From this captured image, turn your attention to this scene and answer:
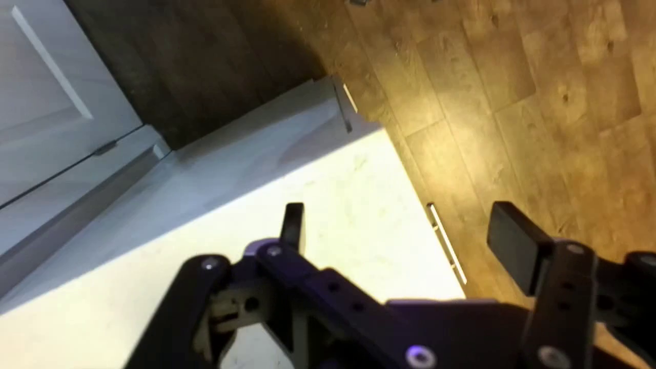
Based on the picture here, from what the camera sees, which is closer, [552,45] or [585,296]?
[585,296]

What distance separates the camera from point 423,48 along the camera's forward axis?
1.234 m

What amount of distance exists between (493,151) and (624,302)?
1369mm

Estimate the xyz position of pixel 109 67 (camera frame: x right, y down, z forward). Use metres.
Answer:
(-0.678, -0.363, 1.157)

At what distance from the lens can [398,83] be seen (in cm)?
126.5

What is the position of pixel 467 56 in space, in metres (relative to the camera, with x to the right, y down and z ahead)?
(0.457, -0.431, 1.255)

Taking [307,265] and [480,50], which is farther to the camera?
[480,50]

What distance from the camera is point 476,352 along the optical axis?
8.0 cm

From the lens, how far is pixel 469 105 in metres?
1.309

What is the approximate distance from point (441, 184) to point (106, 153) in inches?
42.82

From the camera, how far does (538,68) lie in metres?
1.283

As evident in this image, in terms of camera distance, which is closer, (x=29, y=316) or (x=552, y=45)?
(x=29, y=316)

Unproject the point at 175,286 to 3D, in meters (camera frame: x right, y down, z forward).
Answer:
(-0.041, 0.027, 0.100)

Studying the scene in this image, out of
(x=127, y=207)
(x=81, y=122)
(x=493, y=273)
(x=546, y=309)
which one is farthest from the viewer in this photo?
(x=493, y=273)

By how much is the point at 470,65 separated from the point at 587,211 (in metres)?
0.772

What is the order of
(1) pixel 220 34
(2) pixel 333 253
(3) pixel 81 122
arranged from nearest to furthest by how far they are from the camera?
(2) pixel 333 253 → (3) pixel 81 122 → (1) pixel 220 34

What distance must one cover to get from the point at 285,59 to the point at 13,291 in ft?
2.961

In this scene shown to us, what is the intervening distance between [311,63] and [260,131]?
1.569ft

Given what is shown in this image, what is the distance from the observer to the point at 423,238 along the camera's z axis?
1.283 ft

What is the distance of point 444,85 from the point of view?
1.280m

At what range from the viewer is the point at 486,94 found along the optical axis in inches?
51.19

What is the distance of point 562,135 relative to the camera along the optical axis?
4.486ft

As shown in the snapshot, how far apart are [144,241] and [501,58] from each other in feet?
4.128
